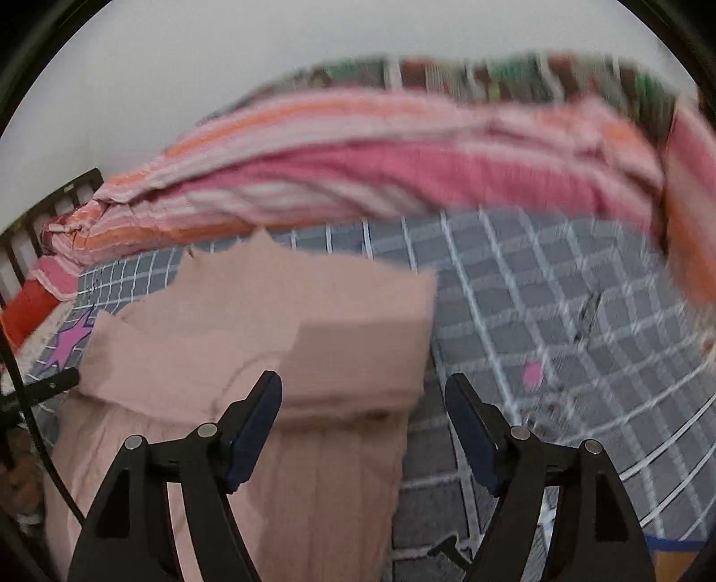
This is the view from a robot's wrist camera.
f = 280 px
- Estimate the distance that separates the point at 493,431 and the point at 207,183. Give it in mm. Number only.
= 421
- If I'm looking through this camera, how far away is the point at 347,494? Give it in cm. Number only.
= 11.5
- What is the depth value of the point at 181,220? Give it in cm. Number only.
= 35.1
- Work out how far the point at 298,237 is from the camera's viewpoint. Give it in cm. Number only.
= 30.5
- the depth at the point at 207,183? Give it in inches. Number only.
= 12.7
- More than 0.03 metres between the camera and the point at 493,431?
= yep
